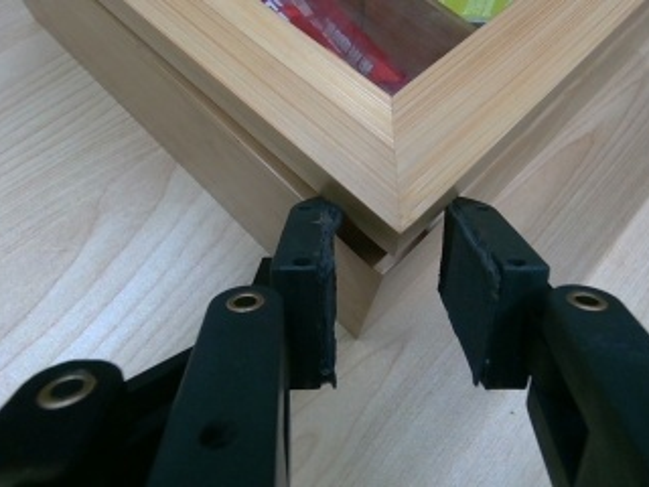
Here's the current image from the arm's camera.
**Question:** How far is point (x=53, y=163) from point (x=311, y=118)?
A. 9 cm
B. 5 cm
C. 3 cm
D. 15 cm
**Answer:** D

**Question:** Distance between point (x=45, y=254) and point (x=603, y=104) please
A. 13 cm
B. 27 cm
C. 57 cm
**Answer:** B

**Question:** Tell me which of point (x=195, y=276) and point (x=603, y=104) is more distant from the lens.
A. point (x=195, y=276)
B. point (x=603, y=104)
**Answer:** B

